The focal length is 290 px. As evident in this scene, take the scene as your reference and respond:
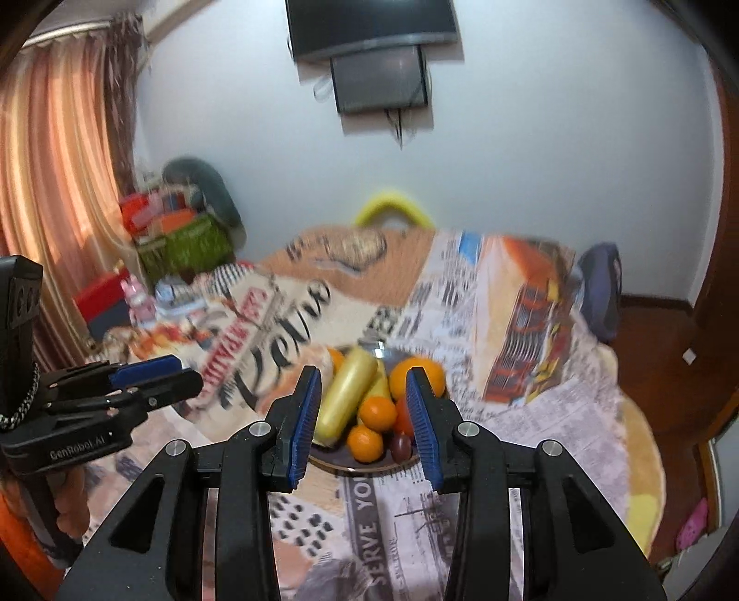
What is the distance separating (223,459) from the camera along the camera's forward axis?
0.208 feet

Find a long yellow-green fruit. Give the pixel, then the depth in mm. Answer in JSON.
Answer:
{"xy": [344, 400], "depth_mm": 276}

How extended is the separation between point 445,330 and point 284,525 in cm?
33.8

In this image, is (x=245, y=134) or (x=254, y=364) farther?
(x=245, y=134)

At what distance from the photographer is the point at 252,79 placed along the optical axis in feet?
3.450

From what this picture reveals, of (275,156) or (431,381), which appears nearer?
(431,381)

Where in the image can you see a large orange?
(435, 376)

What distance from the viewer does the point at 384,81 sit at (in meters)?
0.905

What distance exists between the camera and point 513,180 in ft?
3.500

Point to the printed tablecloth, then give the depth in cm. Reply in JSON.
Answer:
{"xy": [545, 416], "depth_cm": 25.8}

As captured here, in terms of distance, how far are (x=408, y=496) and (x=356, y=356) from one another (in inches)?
6.13

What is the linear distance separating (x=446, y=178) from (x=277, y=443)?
51.80 inches

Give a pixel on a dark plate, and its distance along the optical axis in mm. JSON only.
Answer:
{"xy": [365, 468], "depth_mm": 235}

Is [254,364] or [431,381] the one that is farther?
[254,364]

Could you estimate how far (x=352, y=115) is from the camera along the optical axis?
3.593 ft

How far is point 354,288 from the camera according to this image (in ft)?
1.735

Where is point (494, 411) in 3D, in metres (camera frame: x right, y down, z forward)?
(0.153, 0.120, 0.285)

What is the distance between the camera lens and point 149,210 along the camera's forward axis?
3.978 ft

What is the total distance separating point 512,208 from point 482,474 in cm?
136.8

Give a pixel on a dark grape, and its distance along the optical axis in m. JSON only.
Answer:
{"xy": [401, 446], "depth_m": 0.238}

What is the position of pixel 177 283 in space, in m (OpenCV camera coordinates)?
(-0.534, -0.067, 0.705)

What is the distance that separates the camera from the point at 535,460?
0.062 metres
